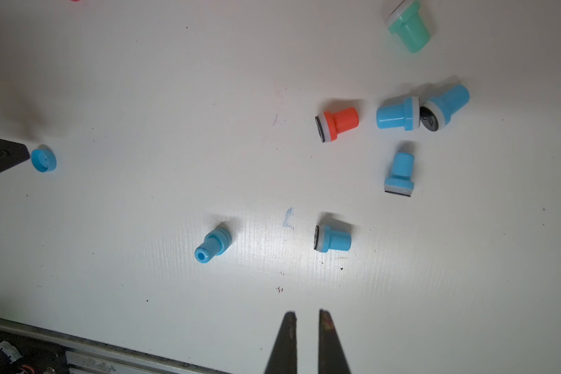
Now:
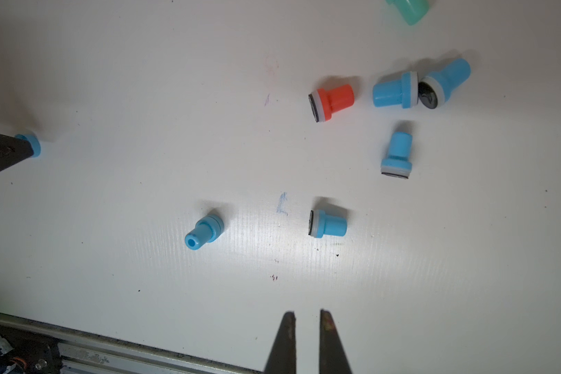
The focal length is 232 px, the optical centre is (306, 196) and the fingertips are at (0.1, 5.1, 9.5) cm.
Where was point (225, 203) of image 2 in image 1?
[233, 217]
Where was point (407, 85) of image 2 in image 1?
[410, 109]
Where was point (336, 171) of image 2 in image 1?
[341, 188]
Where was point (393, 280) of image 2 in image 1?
[395, 293]
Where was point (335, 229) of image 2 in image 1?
[339, 244]
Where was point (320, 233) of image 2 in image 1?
[325, 248]
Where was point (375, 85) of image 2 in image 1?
[379, 108]
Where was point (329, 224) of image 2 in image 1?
[334, 240]
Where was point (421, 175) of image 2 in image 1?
[423, 193]
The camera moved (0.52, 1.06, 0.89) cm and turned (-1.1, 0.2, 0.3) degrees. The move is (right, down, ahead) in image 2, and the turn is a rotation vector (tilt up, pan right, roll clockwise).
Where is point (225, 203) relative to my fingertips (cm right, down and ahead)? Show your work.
In image 1: (233, 217)
Lens distortion: small, but non-square pixels can throw off triangulation
Depth by eye: about 25.3 cm
Right of the camera = (x - centre x) * depth / focal length = (225 - 306) * 25.3 / 232 = -8.8 cm
Down from the camera = (y - centre y) * depth / focal length = (203 - 196) * 25.3 / 232 = 0.8 cm
Offset = (right, down, depth) - fingertips = (-8.8, 0.8, 25.3) - (0.1, 5.1, 9.5) = (-8.9, -4.3, 15.8) cm
Between the fingers? no
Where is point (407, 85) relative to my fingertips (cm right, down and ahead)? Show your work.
In image 1: (410, 109)
Lens distortion: small
Without the rotation = (410, 109) rotated by (1.1, -0.2, -0.3) degrees = (409, 103)
Shift in y = 103 - 85 = 18 px
Pixels from centre = 103 - 196 = -93 px
Depth = (focal length * move down - pixels from centre * move ahead) / shift = (232 * 1.06 - (-93) * 0.89) / 18 = (245.92 - (-82.77)) / 18 = 328.69 / 18 = 18.3 cm
Right of the camera: about 8.0 cm
Down from the camera: about -8.1 cm
Offset = (right, down, depth) - fingertips = (8.0, -8.1, 18.3) - (0.1, 5.1, 9.5) = (7.9, -13.2, 8.8) cm
Between the fingers? no
